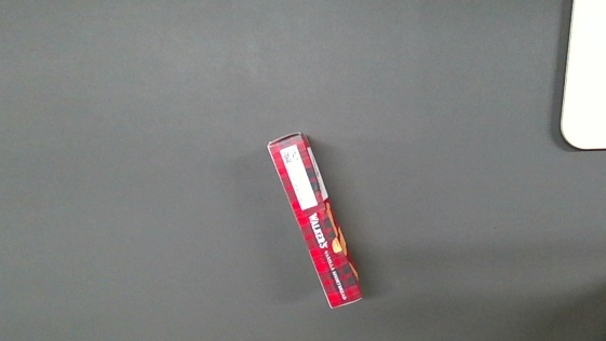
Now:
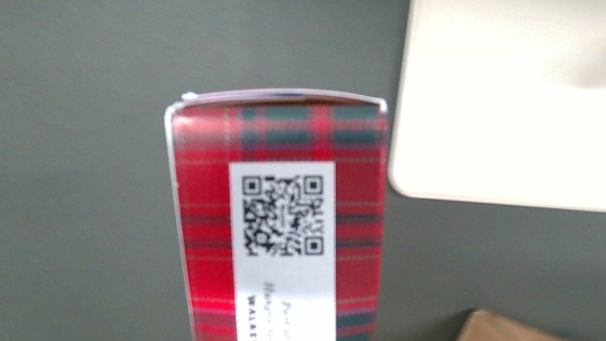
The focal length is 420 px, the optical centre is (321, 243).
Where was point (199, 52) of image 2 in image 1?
[379, 37]
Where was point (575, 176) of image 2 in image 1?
out of view
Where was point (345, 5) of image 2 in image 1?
out of view
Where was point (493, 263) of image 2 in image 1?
out of view
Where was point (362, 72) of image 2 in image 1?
[528, 36]
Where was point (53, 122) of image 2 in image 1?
[255, 114]
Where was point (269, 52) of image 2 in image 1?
[441, 29]
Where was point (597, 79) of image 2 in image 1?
out of view
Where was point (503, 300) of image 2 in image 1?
out of view
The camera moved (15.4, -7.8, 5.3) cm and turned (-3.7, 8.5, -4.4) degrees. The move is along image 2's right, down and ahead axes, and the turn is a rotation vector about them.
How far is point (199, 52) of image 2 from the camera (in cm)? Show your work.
In image 1: (379, 37)
Lens distortion: small
With the camera's turn undone = (379, 37) rotated by (3.7, -8.5, 4.4) degrees = (334, 8)
Parallax in x = 334 − 199 = 135 px
Pixels from centre = 334 − 321 = 13 px
Depth = (focal length × move right − pixels from centre × move ahead) / parallax = (420 × 15.4 − 13 × 5.3) / 135 = (6468 − 68.9) / 135 = 6399.1 / 135 = 47.4 cm
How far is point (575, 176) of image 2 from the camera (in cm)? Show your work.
In image 1: out of view, so can't triangulate
Estimated depth ≈ 53.8 cm
